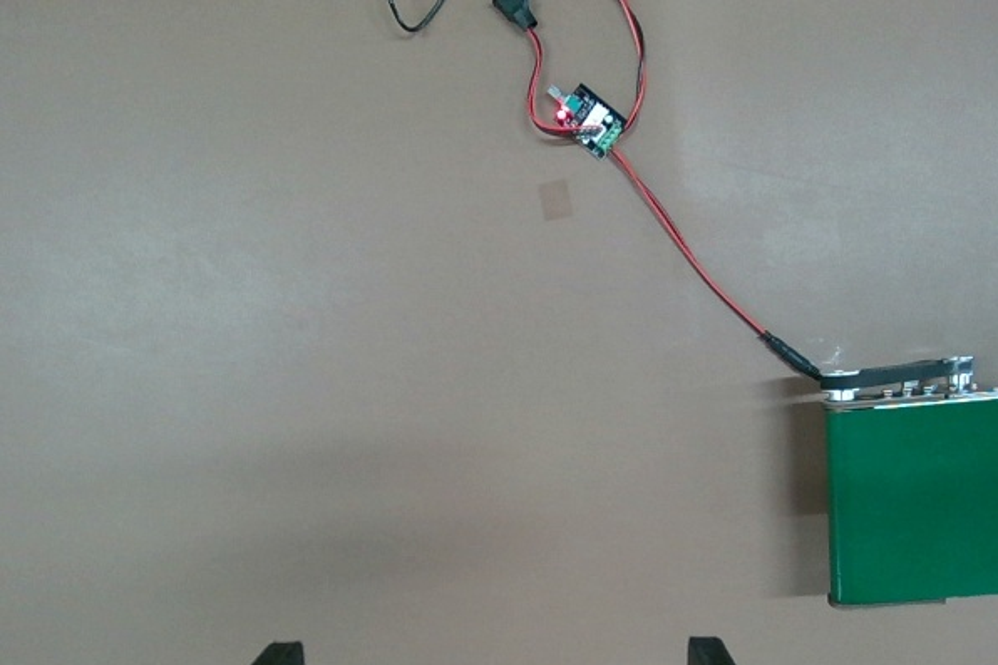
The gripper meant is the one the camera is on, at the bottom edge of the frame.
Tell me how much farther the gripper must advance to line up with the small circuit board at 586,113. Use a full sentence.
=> Depth-wise, along the approach, the small circuit board at 586,113 lies in front of the fingers by 36.3 cm.
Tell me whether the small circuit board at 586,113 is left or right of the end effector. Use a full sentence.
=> To bring the tool in line with the small circuit board at 586,113, nudge it right.
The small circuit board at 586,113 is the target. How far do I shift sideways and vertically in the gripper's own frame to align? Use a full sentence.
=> The alignment correction needed for the small circuit board at 586,113 in the end effector's frame is 4.5 cm to the right and 26.2 cm up.
